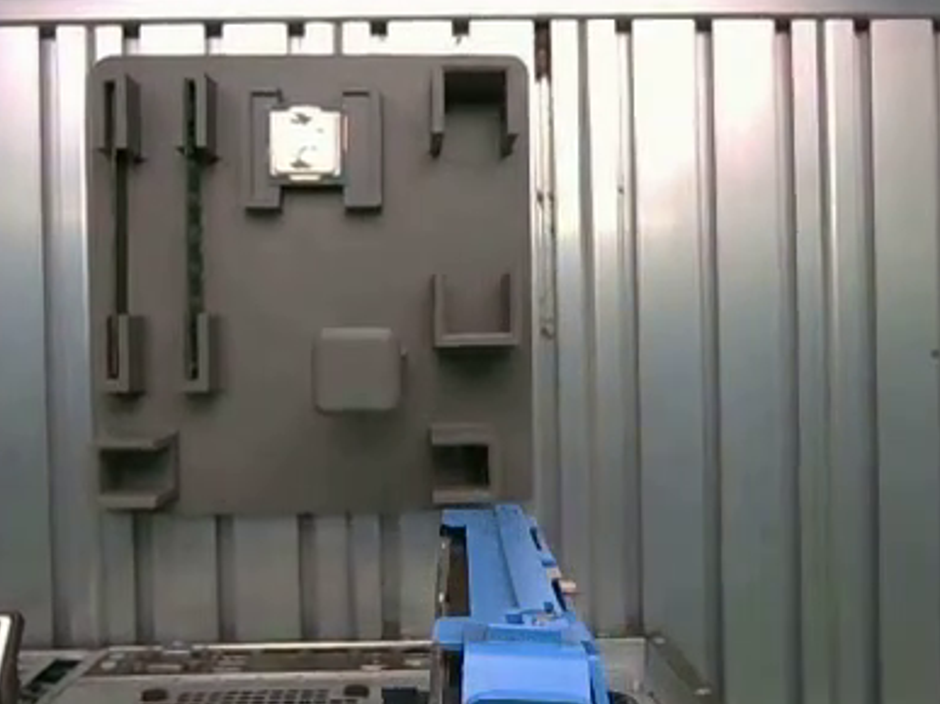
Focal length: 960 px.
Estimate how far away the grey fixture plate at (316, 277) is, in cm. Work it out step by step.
Physical size: about 21.7 cm
Opposite edges: (309, 57), (309, 513)
Size in the image = 513 - 57 = 456 px
Distance = focal length * physical size / size in the image = 960 * 21.7 / 456 = 45.7 cm
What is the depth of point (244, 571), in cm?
46.3
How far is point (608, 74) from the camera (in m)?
0.472
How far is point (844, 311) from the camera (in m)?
0.476
